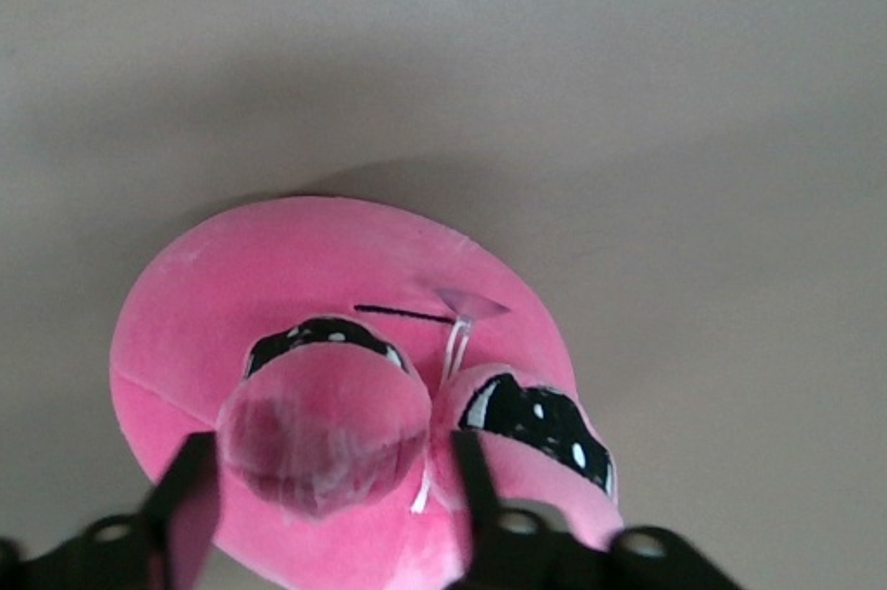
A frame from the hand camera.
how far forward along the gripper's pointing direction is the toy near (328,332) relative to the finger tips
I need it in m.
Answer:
0.022 metres
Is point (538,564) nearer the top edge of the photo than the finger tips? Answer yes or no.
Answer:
No
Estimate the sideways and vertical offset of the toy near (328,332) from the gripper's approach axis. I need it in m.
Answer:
Left 0.002 metres; up 0.026 metres
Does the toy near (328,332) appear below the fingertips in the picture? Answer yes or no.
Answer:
No
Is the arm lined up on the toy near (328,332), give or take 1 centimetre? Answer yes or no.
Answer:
No
